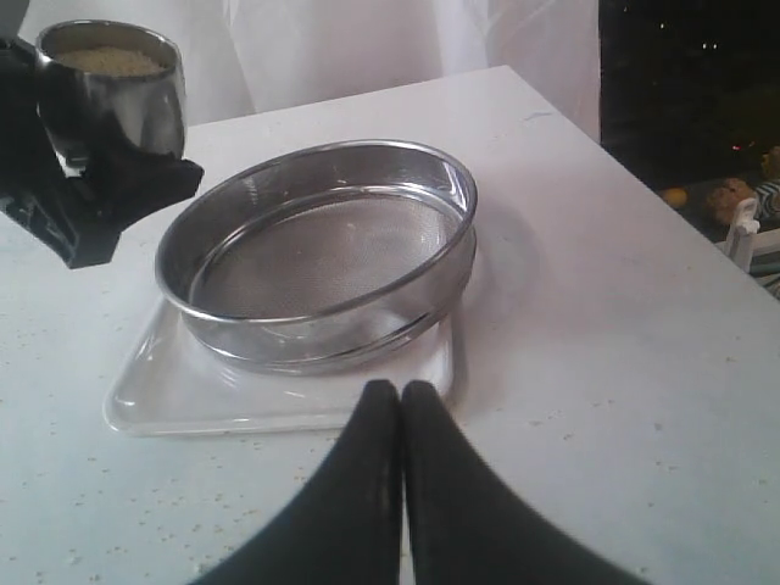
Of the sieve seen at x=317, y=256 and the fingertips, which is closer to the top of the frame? The sieve seen at x=317, y=256.
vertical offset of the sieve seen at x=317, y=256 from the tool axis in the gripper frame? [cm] Down: 7.3 cm.
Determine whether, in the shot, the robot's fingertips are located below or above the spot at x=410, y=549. Above.
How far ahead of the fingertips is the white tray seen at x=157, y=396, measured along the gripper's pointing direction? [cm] Approx. 20.7 cm.
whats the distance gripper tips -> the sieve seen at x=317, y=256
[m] Approx. 0.329 m.
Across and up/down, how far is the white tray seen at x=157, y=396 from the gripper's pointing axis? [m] Left: 0.135 m, then down: 0.121 m.
